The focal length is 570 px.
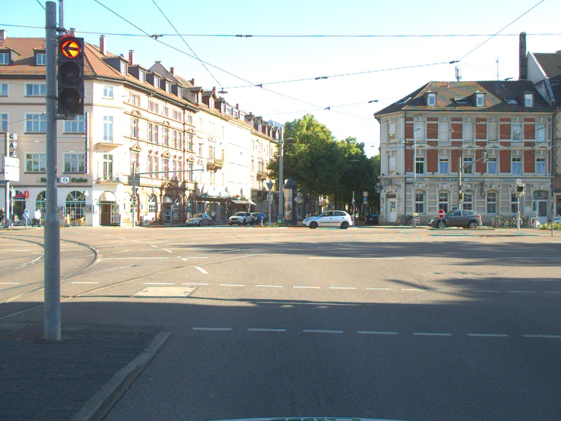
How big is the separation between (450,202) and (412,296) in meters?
50.3

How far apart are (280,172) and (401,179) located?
42.8ft

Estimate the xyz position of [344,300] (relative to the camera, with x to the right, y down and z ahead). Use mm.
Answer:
(1044, 1415, 9303)

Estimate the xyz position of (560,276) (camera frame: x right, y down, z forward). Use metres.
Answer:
(6.42, 1.44, 12.92)

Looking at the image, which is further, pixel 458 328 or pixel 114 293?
pixel 114 293

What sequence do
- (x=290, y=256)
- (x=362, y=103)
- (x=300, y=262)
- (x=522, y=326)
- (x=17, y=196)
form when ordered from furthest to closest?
(x=17, y=196)
(x=362, y=103)
(x=290, y=256)
(x=300, y=262)
(x=522, y=326)

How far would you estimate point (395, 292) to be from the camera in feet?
33.7

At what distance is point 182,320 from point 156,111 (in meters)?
62.1

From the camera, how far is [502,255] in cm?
1800

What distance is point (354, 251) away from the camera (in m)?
19.2

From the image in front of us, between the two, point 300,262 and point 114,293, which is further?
point 300,262

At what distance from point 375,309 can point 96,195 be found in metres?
52.8

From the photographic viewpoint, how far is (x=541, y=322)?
7.80 metres

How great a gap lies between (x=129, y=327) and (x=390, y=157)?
54416 millimetres

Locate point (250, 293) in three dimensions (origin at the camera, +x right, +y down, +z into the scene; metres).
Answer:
(-0.51, 1.36, 9.83)

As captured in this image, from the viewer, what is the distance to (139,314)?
303 inches

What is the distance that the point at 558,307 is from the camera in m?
9.00

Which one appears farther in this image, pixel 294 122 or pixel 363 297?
pixel 294 122

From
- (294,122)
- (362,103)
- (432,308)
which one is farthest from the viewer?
(294,122)

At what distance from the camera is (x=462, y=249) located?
20381 millimetres

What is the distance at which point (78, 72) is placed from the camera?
20.1 ft

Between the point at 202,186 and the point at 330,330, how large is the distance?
238 ft

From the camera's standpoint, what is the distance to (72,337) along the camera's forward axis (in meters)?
6.36
